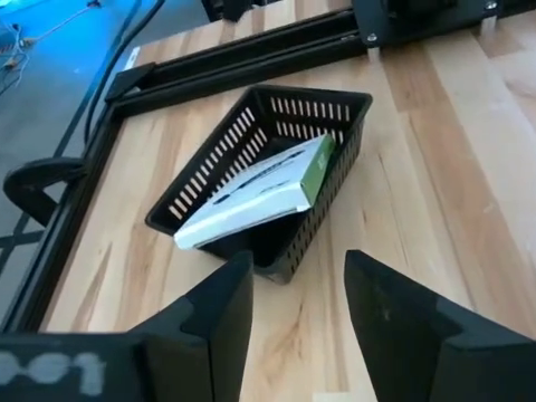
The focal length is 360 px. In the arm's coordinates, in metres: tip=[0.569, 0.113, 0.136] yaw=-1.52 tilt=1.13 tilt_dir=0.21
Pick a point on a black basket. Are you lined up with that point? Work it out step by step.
Black basket: pixel (280, 116)
Going straight down, the gripper lands at: (362, 388)
Error right in the image ~ -0.027 m
Error up in the image ~ 0.212 m
Image right, in the arm's axes = (cos(yaw), sin(yaw)) = (cos(-1.52), sin(-1.52)) = (0.051, -0.999)
Image up, in the arm's axes = (-sin(yaw), cos(yaw)) = (0.999, 0.051)
Move = error right * image right + error up * image up = -0.027 * (0.051, -0.999) + 0.212 * (0.999, 0.051) = (0.210, 0.038) m
New position = tip + move = (0.569, 0.113) + (0.210, 0.038) = (0.779, 0.151) m
Length of the move = sqrt(0.210**2 + 0.038**2) = 0.213 m
Lined up (within 0.02 m)? 0.213 >= 0.02, so no
